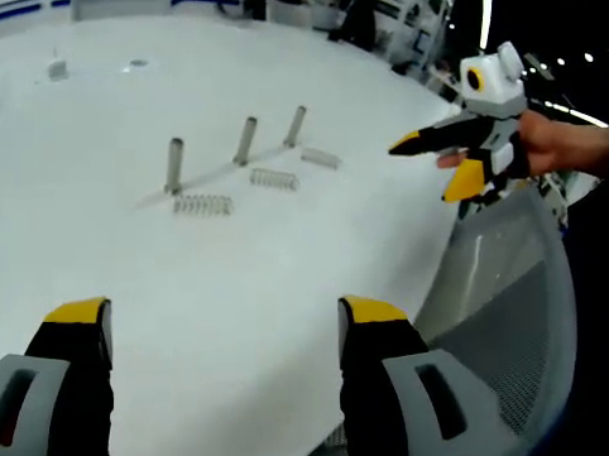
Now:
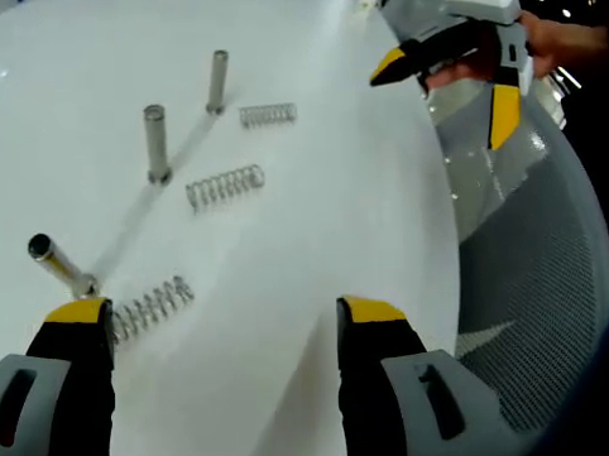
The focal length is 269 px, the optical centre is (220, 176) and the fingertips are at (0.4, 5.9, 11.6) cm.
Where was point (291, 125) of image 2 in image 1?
[332, 170]
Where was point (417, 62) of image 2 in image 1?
[429, 144]
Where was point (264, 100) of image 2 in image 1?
[323, 148]
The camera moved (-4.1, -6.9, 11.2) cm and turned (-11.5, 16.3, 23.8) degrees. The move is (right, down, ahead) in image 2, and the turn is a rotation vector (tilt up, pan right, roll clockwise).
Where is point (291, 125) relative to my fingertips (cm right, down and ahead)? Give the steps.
Same point in image 1: (332, 170)
Lens distortion: too large to triangulate
Depth by eye ≈ 23.7 cm
Right of the camera ≈ 6.5 cm
Down from the camera ≈ -4.7 cm
From the fingertips = (right, down, depth) − fingertips = (6.5, -4.7, 23.7) − (0.4, 5.9, 11.6) = (6.1, -10.6, 12.1) cm
Between the fingers? no
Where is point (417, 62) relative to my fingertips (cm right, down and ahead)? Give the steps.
Same point in image 1: (429, 144)
Lens distortion: large, but it has little effect on this depth
Corrected for the turn = (429, 144) rotated by (11.5, -16.3, -23.8) degrees = (300, 36)
Parallax in x = 300 − 417 = -117 px
Pixels from centre = 300 − 220 = 80 px
Depth = (focal length × move right − pixels from centre × move ahead) ÷ parallax = (269 × (-4.1) − 80 × 11.2) ÷ (-117) = (-1102.9 − 896) ÷ (-117) = -1998.9 ÷ (-117) = 17.1 cm
Right of the camera ≈ 17.1 cm
Down from the camera ≈ -9.9 cm
From the fingertips = (right, down, depth) − fingertips = (17.1, -9.9, 17.1) − (0.4, 5.9, 11.6) = (16.7, -15.8, 5.5) cm
Between the fingers? no
